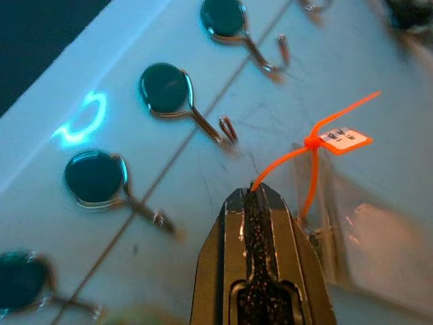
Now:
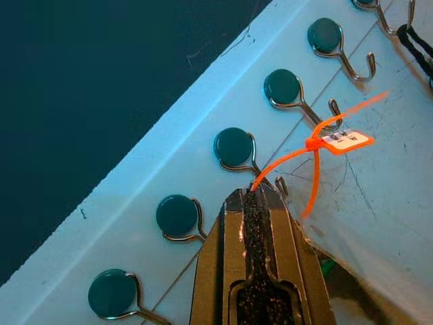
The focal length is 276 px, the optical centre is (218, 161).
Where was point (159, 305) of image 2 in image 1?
[81, 291]
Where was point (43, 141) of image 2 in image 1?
out of view
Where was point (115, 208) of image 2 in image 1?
[7, 172]
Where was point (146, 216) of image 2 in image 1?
[53, 180]
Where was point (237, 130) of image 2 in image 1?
[169, 67]
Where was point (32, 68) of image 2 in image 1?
out of view
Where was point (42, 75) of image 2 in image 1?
out of view
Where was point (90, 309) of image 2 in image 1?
out of view
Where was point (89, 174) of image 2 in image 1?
out of view
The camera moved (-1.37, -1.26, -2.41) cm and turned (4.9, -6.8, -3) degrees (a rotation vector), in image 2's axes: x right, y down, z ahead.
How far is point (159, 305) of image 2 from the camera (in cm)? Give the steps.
In image 1: (81, 291)
Lens distortion: small
With the camera's turn undone = (81, 291) rotated by (-4.9, 6.8, 3) degrees = (108, 307)
Disparity in x = 108 − 159 = -51 px
Pixels from centre = 108 − 218 = -110 px
Depth = (focal length × move right − pixels from centre × move ahead) ÷ disparity = (276 × (-1.37) − (-110) × (-2.41)) ÷ (-51) = (-378.12 − 265.1) ÷ (-51) = -643.22 ÷ (-51) = 12.6 cm
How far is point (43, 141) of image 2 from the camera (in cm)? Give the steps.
In image 1: out of view, so can't triangulate
Depth by eye ≈ 12.3 cm
